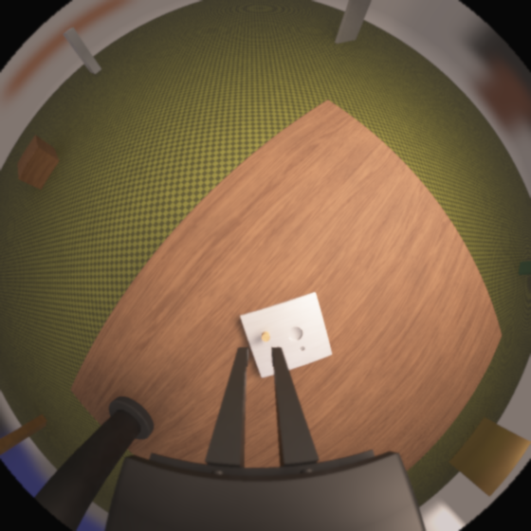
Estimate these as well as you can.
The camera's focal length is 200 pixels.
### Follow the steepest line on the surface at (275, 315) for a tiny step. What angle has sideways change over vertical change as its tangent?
90°

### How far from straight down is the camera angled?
4°

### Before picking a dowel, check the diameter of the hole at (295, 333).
20 mm

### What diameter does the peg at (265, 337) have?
10 mm

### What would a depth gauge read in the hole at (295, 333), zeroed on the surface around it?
6 mm

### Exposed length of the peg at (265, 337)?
13 mm

